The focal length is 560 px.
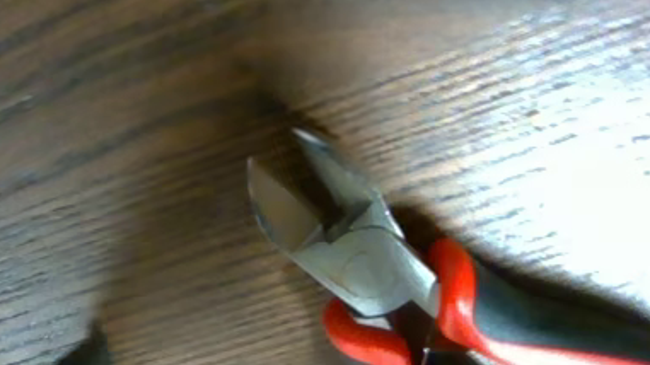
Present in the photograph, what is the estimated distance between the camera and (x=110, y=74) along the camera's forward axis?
0.073 metres

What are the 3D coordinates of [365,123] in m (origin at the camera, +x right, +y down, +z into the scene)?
(0.006, -0.008, 0.079)

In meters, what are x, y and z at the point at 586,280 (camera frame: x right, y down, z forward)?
(0.042, 0.016, 0.095)

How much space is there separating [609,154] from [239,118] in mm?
54

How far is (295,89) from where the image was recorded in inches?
2.99

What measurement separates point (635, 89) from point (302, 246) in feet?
0.167

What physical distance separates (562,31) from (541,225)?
30mm

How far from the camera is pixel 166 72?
0.240ft

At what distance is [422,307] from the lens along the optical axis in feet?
0.288

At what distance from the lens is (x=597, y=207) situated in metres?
0.089

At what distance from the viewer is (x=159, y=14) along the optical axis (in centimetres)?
7.0

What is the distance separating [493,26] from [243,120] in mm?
36

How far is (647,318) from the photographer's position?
0.099 metres

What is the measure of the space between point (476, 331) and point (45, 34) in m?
0.075

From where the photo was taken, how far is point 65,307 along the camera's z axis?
89 millimetres

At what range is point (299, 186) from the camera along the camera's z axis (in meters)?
0.082

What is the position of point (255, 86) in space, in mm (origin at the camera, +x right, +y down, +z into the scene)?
(-10, -13, 75)

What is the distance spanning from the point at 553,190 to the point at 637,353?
3.2cm
